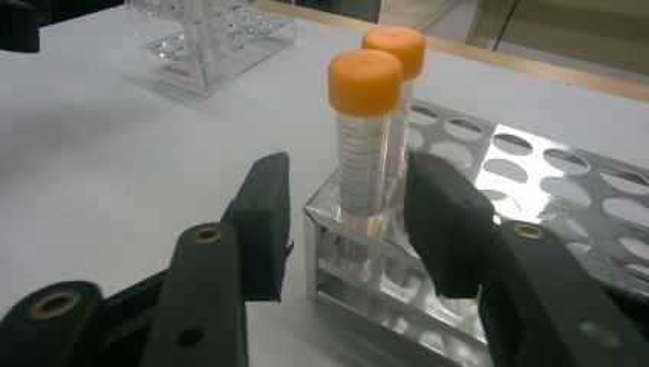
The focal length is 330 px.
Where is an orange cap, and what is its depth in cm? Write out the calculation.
Location: (366, 74)
Edges: (329, 84), (400, 84)
Size in pixels = 400 − 329 = 71 px
Actual size ≈ 1.9 cm
Distance = focal length × actual size / size in pixels = 330 × 1.9 / 71 = 8.8 cm
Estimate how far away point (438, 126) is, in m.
0.17
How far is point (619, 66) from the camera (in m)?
1.21
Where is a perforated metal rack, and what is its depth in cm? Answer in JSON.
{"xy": [554, 187], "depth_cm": 13.9}
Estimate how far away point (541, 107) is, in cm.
32.4
